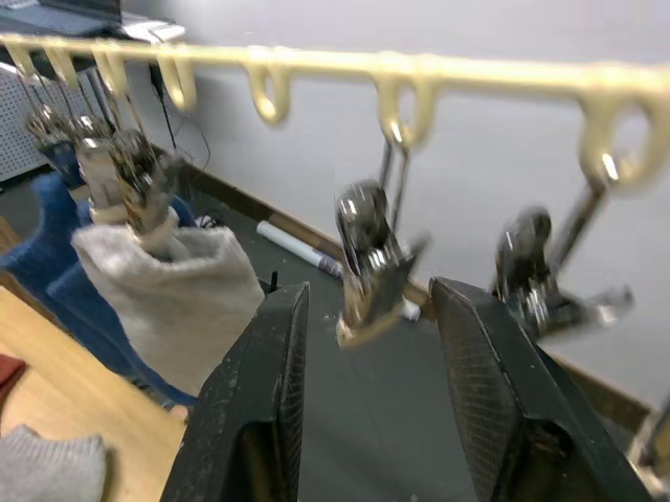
The distance from the camera to the surface at (662,85) is 97 mm.
In terms of distance to the camera, between the grey sock seen at (173,289) and the surface at (271,356) the larger belongs to the grey sock seen at (173,289).
The camera is separated from the surface at (280,435) by 61 mm.
